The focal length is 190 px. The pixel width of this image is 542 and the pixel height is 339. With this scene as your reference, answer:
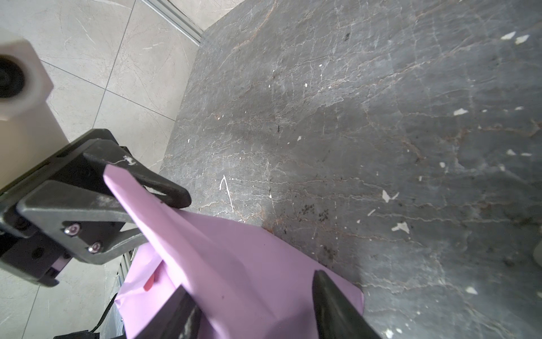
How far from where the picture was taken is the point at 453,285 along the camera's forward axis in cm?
12.3

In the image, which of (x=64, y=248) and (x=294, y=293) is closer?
(x=294, y=293)

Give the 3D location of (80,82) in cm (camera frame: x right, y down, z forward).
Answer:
(-46.8, -21.5, 49.5)

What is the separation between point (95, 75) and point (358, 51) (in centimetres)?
64.0

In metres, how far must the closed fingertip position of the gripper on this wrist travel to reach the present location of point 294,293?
0.024

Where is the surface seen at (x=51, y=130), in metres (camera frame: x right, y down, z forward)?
(-0.145, -0.026, 0.132)

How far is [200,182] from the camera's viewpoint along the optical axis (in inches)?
15.14

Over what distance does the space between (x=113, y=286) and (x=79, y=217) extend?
0.700 m

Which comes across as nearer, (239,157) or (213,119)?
(239,157)

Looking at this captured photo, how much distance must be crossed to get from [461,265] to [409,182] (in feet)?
0.186

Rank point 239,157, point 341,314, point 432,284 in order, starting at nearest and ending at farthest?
1. point 341,314
2. point 432,284
3. point 239,157

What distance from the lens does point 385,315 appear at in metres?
0.142

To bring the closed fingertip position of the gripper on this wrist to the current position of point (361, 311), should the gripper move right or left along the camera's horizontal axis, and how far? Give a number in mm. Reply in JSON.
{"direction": "right", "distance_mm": 82}

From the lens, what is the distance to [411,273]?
0.451 feet

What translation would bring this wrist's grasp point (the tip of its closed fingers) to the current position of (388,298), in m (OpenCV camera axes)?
(0.099, 0.040, 0.049)

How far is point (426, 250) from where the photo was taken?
0.135 meters

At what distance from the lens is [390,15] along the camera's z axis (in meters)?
0.192

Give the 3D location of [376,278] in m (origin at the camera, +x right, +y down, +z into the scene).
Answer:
(0.093, 0.081, 0.151)

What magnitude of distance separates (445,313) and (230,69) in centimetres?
44.5

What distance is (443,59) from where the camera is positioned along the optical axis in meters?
0.154

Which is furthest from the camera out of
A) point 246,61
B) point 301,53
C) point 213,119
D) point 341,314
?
point 213,119

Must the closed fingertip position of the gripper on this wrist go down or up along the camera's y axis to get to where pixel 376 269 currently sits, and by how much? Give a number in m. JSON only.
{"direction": "down", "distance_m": 0.024}

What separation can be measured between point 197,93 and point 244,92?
0.222 metres

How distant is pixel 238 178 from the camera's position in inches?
11.88

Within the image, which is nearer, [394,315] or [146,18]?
[394,315]

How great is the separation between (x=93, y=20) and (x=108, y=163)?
595 mm

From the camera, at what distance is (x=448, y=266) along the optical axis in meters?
0.126
